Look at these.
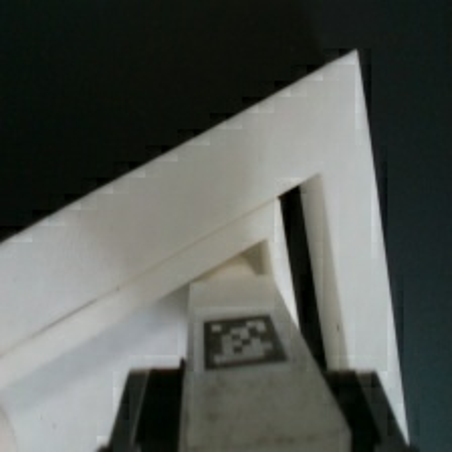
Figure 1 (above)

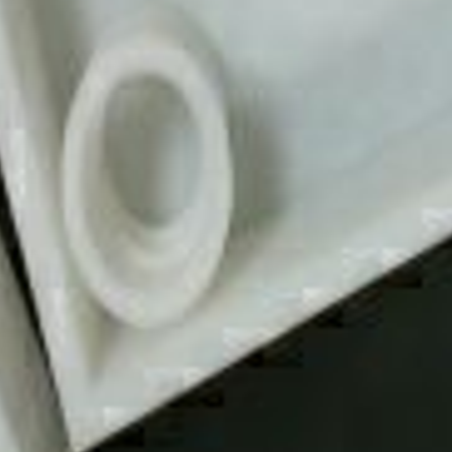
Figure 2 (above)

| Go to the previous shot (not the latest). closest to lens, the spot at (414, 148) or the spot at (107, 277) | The spot at (107, 277). |
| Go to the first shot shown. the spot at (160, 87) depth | 13.5cm. |
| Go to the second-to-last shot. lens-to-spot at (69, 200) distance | 13.4cm. |
